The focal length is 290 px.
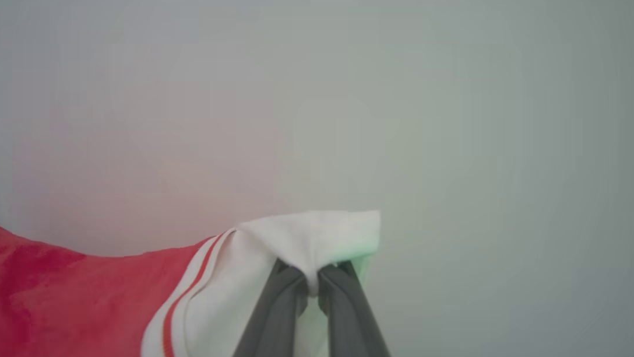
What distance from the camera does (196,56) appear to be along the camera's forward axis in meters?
0.173

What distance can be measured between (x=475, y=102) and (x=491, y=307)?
0.464 feet

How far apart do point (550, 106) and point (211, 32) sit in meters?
0.205

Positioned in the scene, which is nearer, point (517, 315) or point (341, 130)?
point (341, 130)

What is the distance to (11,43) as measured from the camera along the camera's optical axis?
0.595ft

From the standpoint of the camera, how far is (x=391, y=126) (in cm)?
17.2

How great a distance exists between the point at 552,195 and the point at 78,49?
0.998ft

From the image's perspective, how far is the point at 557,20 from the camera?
19.0 cm

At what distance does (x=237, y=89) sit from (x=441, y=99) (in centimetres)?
12.5

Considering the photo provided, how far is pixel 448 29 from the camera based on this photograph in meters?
0.199

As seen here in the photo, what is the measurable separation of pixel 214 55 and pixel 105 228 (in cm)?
17.5

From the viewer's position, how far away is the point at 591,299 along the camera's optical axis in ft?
0.624

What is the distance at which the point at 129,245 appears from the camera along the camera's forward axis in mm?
228

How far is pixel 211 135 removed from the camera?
19.3cm

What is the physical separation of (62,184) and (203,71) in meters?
0.171

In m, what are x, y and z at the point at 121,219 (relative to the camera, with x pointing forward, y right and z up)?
(0.225, -0.157, -0.033)

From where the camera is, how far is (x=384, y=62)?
0.176m

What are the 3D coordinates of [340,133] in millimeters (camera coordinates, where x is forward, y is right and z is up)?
(175, 14, 27)

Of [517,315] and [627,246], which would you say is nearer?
[627,246]

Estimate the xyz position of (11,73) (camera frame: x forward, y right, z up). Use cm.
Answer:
(19.0, -21.7, 7.5)

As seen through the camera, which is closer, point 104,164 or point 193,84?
point 193,84
